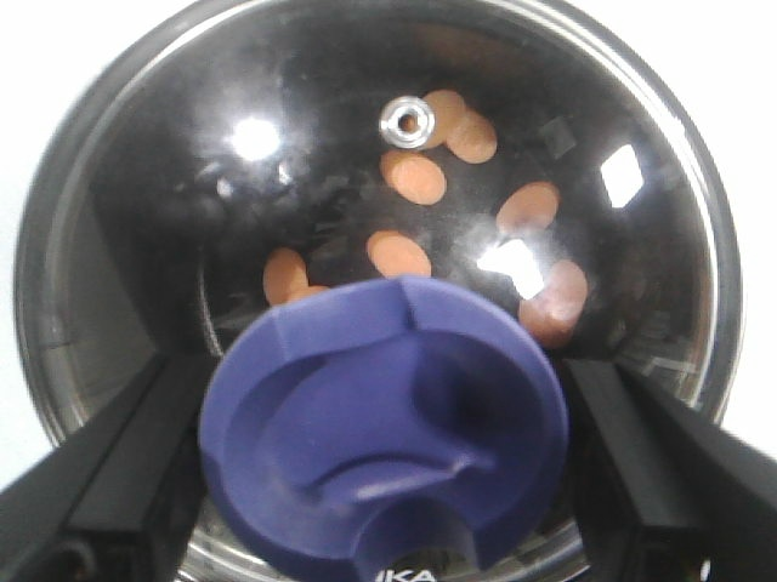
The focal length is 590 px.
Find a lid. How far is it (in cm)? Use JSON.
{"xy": [273, 152], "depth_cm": 17.6}
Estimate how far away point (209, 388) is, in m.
0.08
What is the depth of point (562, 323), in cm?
19.7
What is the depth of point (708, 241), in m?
0.14
